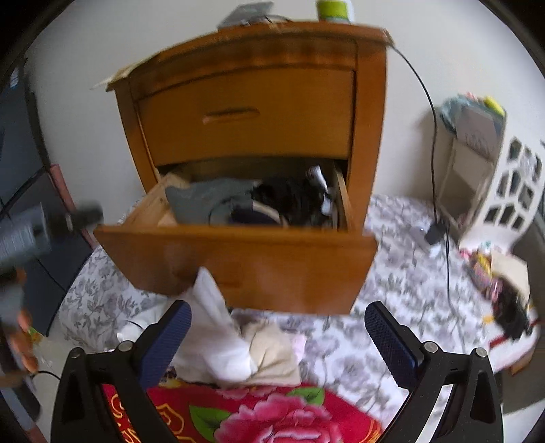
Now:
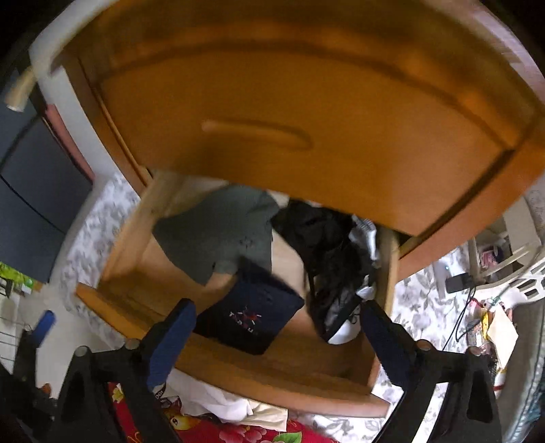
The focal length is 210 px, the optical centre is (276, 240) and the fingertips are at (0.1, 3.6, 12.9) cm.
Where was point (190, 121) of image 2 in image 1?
[195, 119]
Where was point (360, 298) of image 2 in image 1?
[326, 215]
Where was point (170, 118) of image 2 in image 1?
[183, 120]
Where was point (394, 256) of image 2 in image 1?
[340, 181]
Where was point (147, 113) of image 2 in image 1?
[169, 119]
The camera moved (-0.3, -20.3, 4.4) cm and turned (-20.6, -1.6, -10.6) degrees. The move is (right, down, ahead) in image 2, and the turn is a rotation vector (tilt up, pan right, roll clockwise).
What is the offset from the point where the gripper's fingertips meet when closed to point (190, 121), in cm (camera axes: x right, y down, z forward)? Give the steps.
Match in image 1: (195, 119)
Lens distortion: too large to triangulate
Depth ≈ 15.2 cm
Right of the camera ≈ -7.6 cm
Down from the camera ≈ -10.4 cm
Offset = (right, down, depth) - fingertips = (-7.6, -10.4, 15.2) - (0.1, 3.6, 12.9) = (-7.7, -14.0, 2.3) cm
Between the fingers? no
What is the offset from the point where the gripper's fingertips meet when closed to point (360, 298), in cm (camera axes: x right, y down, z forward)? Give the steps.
Match in image 1: (326, 215)
Lens distortion: small
Corrected for the turn = (326, 215) rotated by (20.6, 1.6, 10.6) degrees = (350, 143)
Shift in y = 143 - 298 = -155 px
Pixels from centre = 143 - 240 = -97 px
Depth = (focal length * move down - pixels from centre * move ahead) / shift = (210 * (-20.3) - (-97) * 4.4) / (-155) = (-4263 - (-426.8)) / (-155) = -3836.2 / (-155) = 24.7 cm
Right of the camera ≈ 10.8 cm
Down from the camera ≈ 7.4 cm
Offset = (right, down, depth) - fingertips = (10.8, 7.4, 24.7) - (0.1, 3.6, 12.9) = (10.7, 3.8, 11.8) cm
Between the fingers? no
